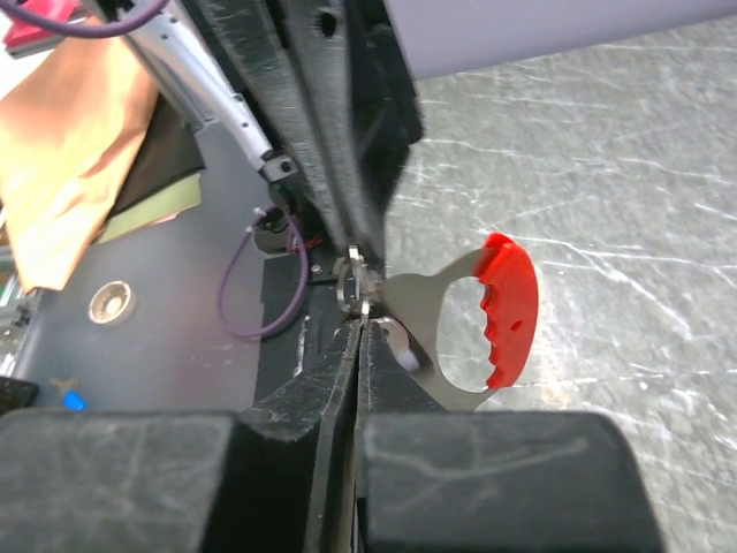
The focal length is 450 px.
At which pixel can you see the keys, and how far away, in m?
[460,327], 0.509 m

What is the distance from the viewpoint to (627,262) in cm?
49.9

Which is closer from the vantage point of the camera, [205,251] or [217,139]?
[205,251]

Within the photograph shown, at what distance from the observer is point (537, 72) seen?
67.8 cm

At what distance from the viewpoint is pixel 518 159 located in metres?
0.605

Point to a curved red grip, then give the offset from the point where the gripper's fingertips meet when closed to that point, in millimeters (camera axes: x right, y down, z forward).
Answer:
(509, 309), offset (66, -2, 58)

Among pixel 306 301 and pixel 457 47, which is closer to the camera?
pixel 306 301

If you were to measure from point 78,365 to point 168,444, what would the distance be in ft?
2.295

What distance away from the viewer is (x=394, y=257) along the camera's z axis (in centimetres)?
57.6

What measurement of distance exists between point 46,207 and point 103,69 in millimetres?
277

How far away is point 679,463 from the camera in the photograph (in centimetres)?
39.8

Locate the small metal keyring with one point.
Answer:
[351, 278]

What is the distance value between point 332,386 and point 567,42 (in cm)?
79.4

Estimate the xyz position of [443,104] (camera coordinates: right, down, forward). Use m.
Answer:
(0.102, -0.259, 0.690)

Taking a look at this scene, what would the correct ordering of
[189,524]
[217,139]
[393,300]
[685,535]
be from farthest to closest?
[217,139]
[685,535]
[393,300]
[189,524]

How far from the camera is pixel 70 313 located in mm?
655

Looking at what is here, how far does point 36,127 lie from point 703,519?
1.056 meters

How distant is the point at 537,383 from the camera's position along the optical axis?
0.460m

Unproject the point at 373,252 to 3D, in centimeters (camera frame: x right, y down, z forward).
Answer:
(-0.1, -0.7, 14.7)

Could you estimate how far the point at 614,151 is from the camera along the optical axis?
22.64 inches
